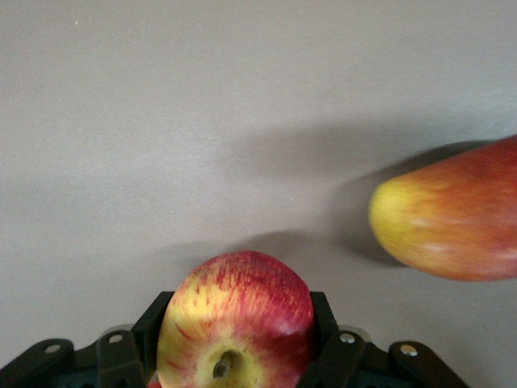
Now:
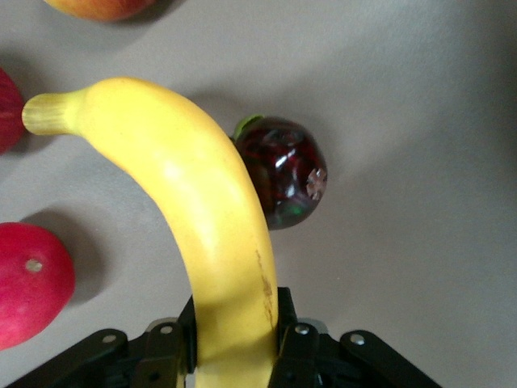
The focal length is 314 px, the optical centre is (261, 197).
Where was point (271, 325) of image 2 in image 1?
out of view
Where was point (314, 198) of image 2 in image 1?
out of view
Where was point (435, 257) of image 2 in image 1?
out of view
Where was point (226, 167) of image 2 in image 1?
out of view
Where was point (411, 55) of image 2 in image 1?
out of view
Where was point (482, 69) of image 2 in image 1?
out of view
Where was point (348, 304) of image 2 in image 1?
out of view
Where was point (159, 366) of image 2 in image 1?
on the gripper
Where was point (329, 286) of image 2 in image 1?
out of view
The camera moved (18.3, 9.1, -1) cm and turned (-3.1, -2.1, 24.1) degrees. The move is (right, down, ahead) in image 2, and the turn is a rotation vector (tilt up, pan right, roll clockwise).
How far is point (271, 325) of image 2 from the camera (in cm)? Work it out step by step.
Same point in image 1: out of view, so can't triangulate
Depth by eye ≈ 12.5 cm
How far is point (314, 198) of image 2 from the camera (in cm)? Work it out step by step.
Same point in image 1: out of view, so can't triangulate
Depth by eye ≈ 16.4 cm
